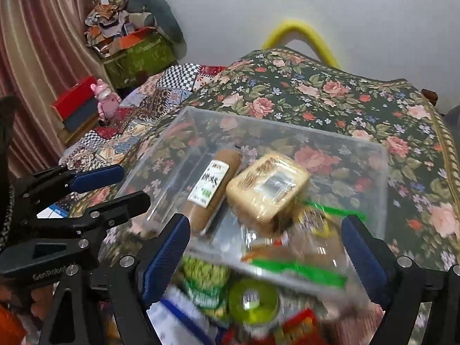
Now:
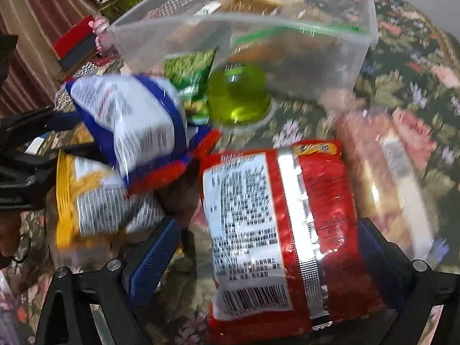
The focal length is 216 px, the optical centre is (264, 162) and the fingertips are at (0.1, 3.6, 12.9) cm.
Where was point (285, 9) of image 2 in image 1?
[295, 238]
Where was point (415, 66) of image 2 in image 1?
[415, 222]
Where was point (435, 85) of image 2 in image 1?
[430, 239]
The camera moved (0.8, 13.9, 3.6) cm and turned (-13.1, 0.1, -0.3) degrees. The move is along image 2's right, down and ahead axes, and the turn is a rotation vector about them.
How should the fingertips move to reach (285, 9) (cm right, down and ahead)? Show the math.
Match in image 1: (295, 238)
Lens distortion: too large to triangulate
Depth by eye ≈ 13.8 cm
Right of the camera ≈ 1.7 cm
Down from the camera ≈ -12.0 cm
From the fingertips = (right, down, depth) - fingertips = (1.7, -12.0, 13.8) - (0.1, 3.6, 12.9) = (1.6, -15.6, 0.9) cm
Between the fingers? no
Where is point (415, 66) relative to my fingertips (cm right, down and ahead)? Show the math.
Match in image 1: (415, 222)
Lens distortion: too large to triangulate
Depth by eye ≈ 19.0 cm
Right of the camera ≈ 18.0 cm
Down from the camera ≈ -11.4 cm
From the fingertips = (right, down, depth) - fingertips = (18.0, -11.4, 19.0) - (0.1, 3.6, 12.9) = (17.9, -15.0, 6.1) cm
Between the fingers? no
